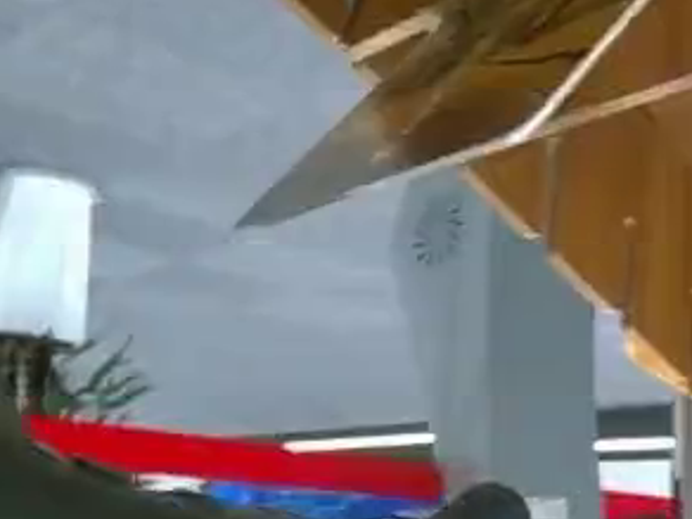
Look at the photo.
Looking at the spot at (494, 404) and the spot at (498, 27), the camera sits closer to the spot at (498, 27).
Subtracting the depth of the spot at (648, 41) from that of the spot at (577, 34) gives -4.4 centimetres.
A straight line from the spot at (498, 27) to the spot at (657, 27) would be 3.3 centimetres long.
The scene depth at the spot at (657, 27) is 15.0 centimetres.
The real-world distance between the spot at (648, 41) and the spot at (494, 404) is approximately 109.5 centimetres.
